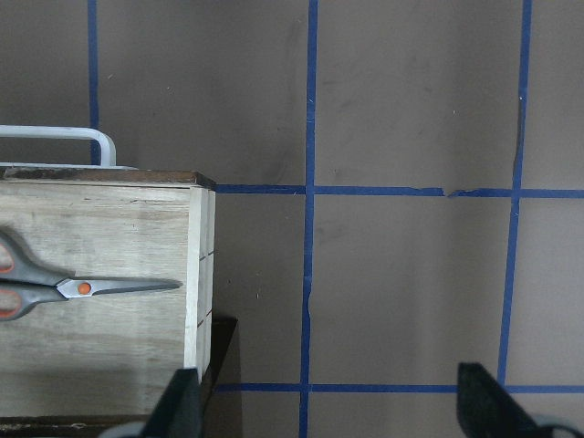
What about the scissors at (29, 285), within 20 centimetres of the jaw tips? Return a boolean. false
